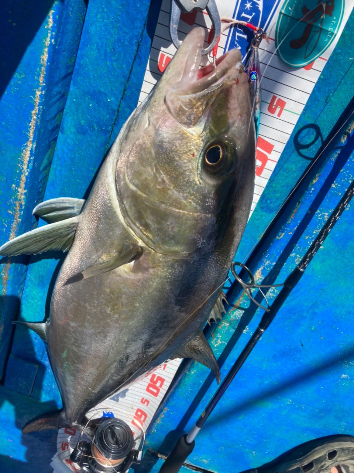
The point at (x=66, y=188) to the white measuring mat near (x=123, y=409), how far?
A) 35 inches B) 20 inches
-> B) 20 inches
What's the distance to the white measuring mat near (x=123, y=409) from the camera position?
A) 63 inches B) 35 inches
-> B) 35 inches
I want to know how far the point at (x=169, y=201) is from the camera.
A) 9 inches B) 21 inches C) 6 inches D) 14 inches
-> B) 21 inches
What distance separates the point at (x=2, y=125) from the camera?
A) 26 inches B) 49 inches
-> A) 26 inches
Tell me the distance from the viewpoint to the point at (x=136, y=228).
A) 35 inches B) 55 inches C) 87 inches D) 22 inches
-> D) 22 inches
